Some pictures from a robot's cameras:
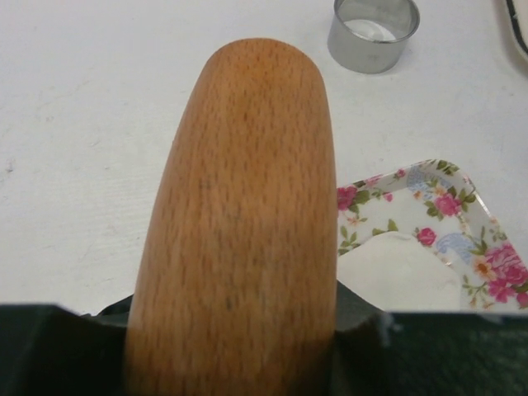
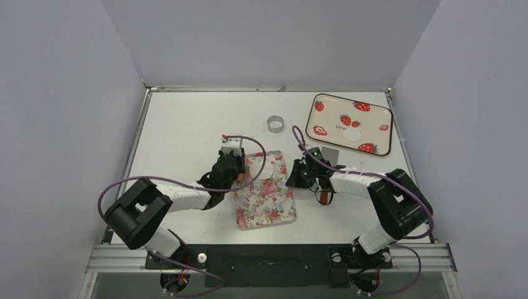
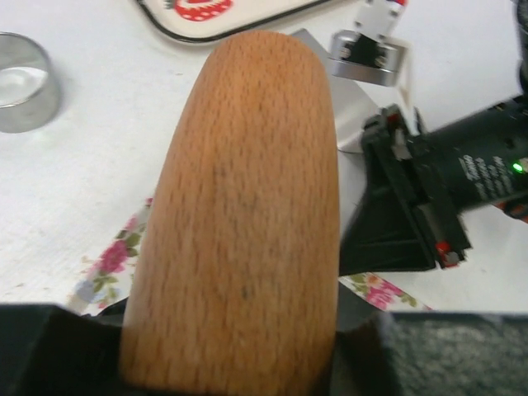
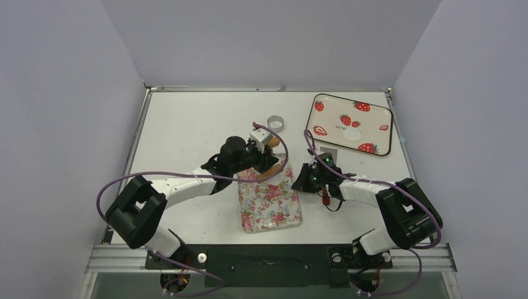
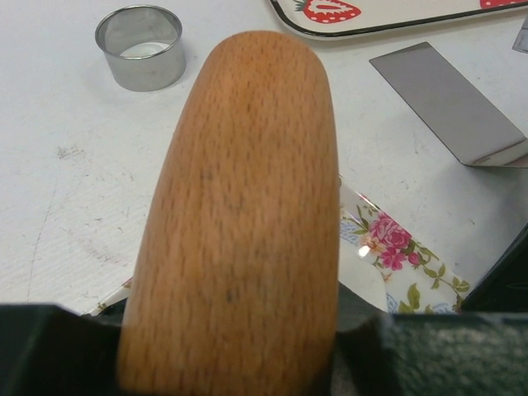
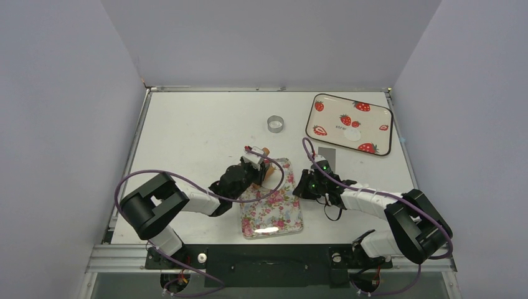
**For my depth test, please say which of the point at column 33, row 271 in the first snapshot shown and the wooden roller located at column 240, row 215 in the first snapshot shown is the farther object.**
point at column 33, row 271 in the first snapshot shown

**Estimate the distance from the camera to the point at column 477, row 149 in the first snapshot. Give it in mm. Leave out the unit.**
278

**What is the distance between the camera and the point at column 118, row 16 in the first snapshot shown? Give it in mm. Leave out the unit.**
319

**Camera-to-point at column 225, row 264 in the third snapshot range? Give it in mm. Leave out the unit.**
56

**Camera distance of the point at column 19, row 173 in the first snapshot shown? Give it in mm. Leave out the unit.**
252

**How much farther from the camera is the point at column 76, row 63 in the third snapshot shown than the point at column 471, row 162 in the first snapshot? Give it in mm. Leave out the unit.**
48

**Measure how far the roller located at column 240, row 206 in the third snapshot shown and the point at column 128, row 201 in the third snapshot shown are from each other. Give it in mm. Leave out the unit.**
246

